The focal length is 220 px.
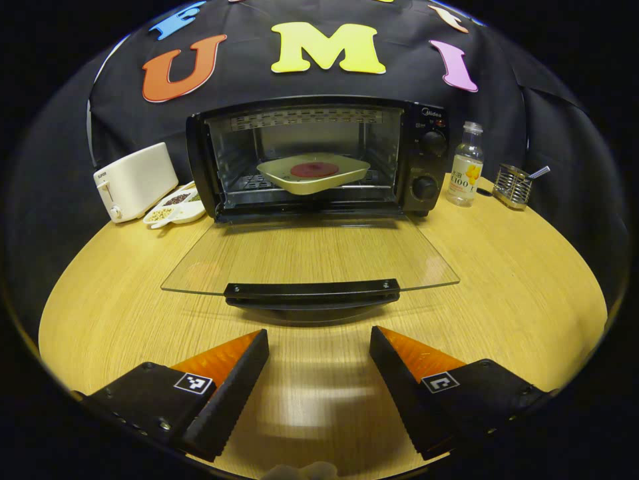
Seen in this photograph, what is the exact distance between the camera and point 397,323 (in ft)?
0.518

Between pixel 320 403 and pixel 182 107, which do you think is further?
pixel 182 107

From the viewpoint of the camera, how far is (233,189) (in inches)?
11.24

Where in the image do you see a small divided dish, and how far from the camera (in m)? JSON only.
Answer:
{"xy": [176, 207], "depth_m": 0.333}

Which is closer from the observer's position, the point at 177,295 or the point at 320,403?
the point at 320,403

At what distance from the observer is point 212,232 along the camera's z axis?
0.935 ft

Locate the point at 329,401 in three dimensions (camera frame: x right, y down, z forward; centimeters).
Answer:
(0.6, 12.4, 10.5)

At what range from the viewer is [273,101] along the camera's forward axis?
18.2 cm

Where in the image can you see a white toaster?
[136,181]

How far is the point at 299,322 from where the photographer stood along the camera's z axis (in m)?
0.164

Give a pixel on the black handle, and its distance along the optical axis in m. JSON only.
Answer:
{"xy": [311, 291], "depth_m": 0.150}

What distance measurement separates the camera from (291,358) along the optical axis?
136mm

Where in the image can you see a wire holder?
(512, 186)

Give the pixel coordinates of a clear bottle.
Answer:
(465, 165)

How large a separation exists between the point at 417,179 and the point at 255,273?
229 millimetres

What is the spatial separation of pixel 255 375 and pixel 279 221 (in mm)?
228

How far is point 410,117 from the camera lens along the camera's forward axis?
188 millimetres

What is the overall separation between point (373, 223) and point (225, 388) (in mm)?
268

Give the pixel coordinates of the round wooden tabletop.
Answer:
[516,267]

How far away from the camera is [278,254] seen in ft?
0.788

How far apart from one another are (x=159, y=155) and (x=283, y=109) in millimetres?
406

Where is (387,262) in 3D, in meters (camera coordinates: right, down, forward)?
(0.074, 0.027, 0.220)

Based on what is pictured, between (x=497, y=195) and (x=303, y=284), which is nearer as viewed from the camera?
(x=303, y=284)
